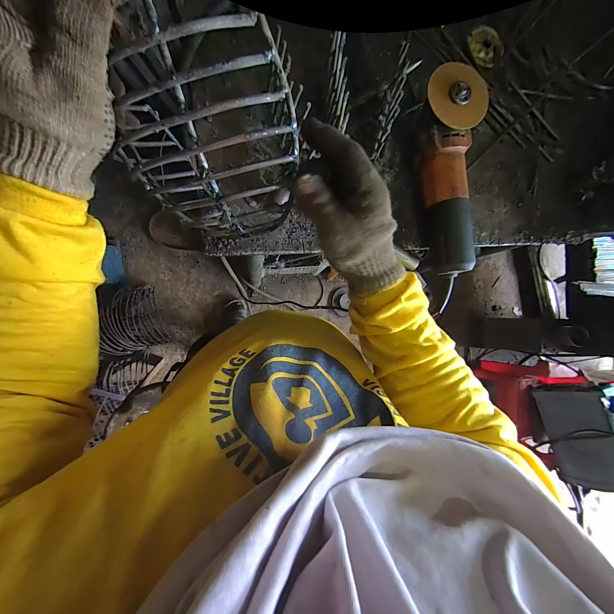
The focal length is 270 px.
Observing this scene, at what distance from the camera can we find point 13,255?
189mm

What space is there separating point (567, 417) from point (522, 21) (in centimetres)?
128.9

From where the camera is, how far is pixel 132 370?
3.648ft

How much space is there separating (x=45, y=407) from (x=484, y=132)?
0.705 metres

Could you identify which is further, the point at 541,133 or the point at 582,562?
the point at 541,133

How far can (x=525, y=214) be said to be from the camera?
0.483 meters

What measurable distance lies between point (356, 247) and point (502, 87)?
1.641 feet

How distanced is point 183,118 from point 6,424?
24.1 centimetres

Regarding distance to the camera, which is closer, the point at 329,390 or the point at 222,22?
the point at 222,22

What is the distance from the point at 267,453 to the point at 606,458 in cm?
145.7

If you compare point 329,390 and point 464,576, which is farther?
point 329,390

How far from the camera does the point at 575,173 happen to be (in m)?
0.512

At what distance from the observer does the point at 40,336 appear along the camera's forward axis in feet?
0.698

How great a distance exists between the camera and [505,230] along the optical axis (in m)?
0.474

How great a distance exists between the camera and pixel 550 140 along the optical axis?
49.6cm

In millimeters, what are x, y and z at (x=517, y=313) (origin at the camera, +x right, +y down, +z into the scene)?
(1138, 33, 1467)

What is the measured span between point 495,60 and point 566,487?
1.496 meters

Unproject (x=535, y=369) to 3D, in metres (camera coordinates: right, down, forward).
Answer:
(1.040, 0.287, 1.236)

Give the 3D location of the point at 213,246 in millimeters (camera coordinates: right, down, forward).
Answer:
(-132, -86, 382)

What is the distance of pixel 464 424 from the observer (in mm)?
264

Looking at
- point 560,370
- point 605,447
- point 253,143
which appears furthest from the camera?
point 560,370

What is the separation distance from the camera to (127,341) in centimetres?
107.8

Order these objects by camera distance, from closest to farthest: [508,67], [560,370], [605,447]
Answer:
[508,67], [605,447], [560,370]
